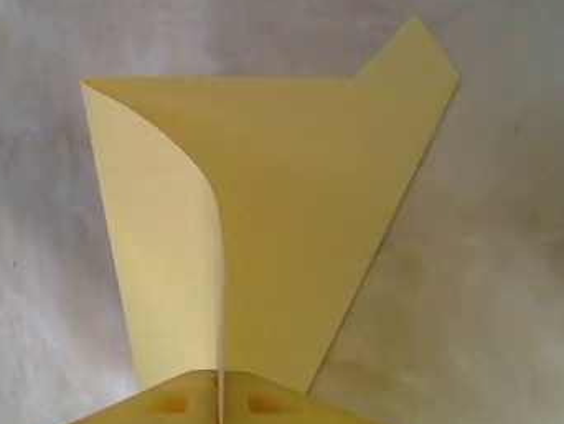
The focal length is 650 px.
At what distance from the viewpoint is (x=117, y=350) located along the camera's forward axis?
0.25 metres

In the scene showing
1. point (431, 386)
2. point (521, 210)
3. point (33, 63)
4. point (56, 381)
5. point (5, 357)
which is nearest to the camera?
point (521, 210)

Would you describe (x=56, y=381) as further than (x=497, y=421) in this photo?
Yes

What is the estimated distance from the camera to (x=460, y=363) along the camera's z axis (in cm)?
13.3

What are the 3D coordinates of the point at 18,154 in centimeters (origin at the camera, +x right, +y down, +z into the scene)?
(-13.3, -2.9, 31.4)

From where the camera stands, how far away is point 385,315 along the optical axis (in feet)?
0.48

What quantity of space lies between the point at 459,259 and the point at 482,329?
0.044 ft

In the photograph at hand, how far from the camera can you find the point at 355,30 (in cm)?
13.9

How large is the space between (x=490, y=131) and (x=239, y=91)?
47 mm

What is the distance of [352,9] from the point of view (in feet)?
0.46

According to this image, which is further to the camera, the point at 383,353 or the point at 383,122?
the point at 383,353

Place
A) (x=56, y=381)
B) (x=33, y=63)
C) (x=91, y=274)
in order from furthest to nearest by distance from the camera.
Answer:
(x=56, y=381) > (x=33, y=63) > (x=91, y=274)

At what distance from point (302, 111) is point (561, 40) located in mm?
45

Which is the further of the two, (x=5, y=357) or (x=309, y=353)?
(x=5, y=357)

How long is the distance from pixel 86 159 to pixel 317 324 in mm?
141

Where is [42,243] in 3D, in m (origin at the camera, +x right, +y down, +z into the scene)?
(-0.115, 0.015, 0.303)

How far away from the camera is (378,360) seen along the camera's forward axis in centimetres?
14.9

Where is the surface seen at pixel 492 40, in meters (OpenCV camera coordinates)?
(0.037, -0.030, 0.116)

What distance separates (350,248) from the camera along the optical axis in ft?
0.45

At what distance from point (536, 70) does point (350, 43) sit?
0.139ft

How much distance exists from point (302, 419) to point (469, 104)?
2.75 inches

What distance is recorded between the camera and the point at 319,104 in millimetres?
125

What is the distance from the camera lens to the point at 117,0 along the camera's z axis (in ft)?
0.71
